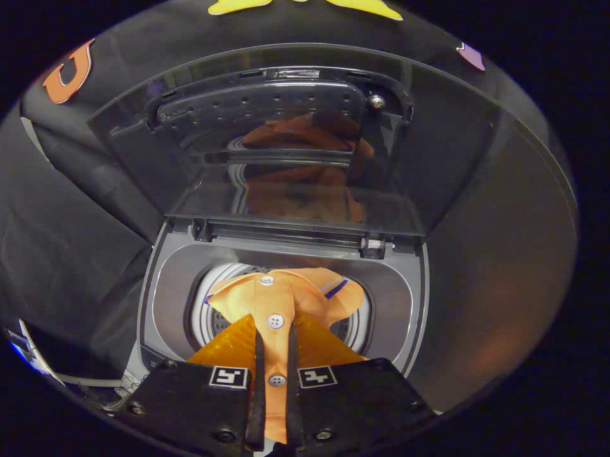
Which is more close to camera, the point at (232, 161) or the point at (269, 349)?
The point at (269, 349).
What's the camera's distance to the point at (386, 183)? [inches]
Approx. 6.6in.
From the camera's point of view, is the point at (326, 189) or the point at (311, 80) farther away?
The point at (326, 189).
